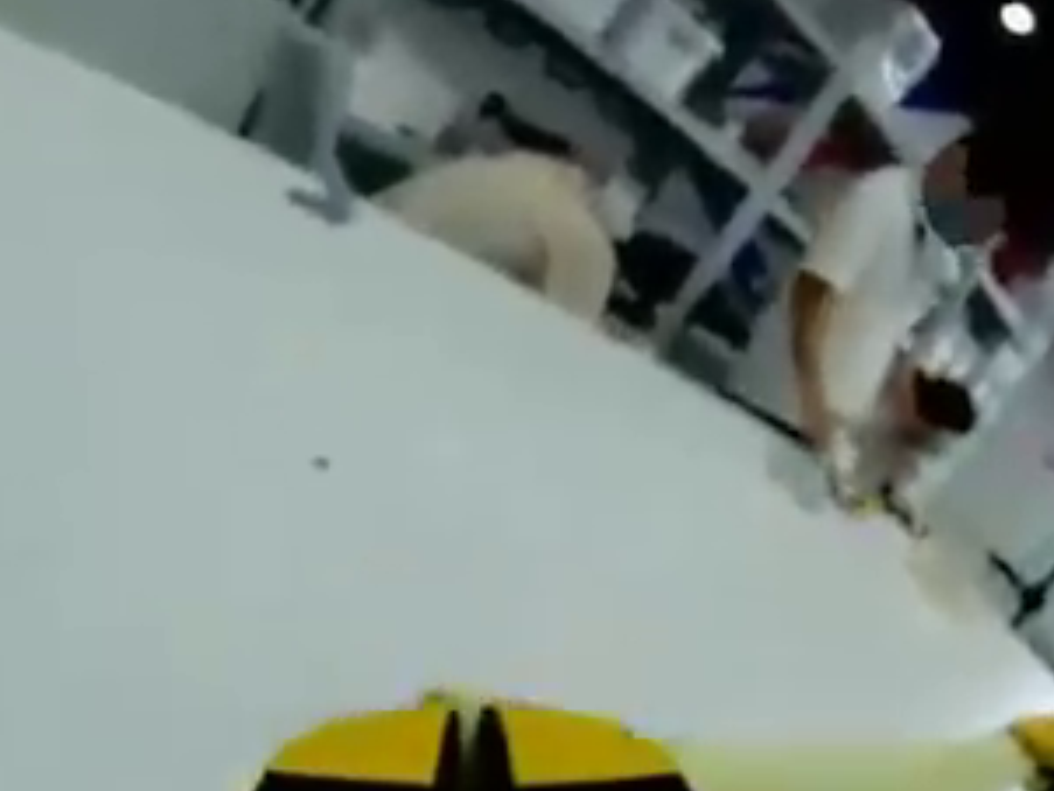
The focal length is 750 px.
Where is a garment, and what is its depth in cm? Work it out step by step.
Location: (516, 215)
Endpoints: (436, 166), (615, 261)
Size in pixels = √((615 − 436)² + (261 − 166)²) = 203 px
True size ≈ 42.3 cm
Distance from the camera = focal length × true size / size in pixels = 750 × 42.3 / 203 = 156.3 cm
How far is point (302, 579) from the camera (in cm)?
30.1
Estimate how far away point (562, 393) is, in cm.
74.6
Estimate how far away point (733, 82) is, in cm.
281.3
